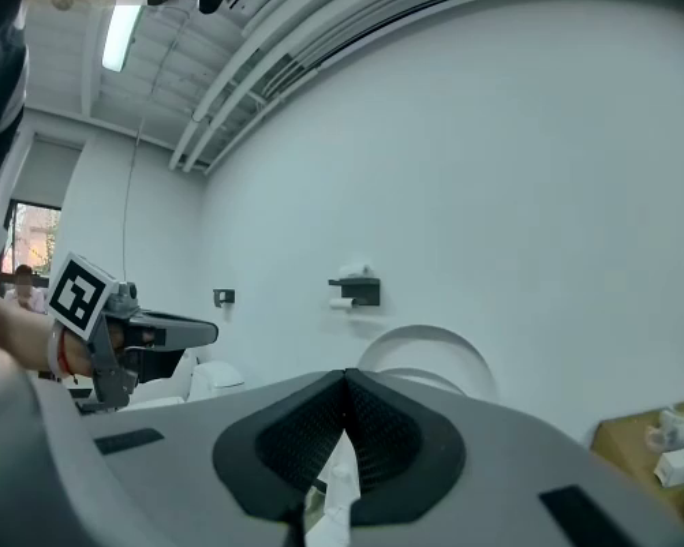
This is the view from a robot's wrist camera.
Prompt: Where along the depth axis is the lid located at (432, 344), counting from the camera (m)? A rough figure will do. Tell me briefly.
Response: Roughly 0.44 m.

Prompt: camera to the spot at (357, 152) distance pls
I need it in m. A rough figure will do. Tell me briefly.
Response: Maybe 0.85 m.

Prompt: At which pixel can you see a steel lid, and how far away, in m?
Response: This photo doesn't show any steel lid.

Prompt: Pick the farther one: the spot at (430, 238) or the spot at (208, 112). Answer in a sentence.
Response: The more distant is the spot at (208, 112).

